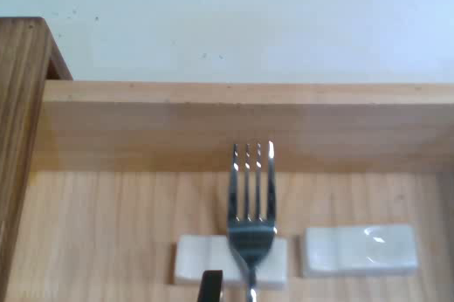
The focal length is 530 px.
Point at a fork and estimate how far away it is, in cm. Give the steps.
Location: (251, 235)
Edges: (228, 240), (272, 240)
Size in pixels = 272 − 228 = 44 px
Physical size ≈ 3.0 cm
Depth = focal length × physical size / size in pixels = 530 × 3.0 / 44 = 36.1 cm
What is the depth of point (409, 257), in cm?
35.7
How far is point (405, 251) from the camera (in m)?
0.358
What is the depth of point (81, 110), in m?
0.329
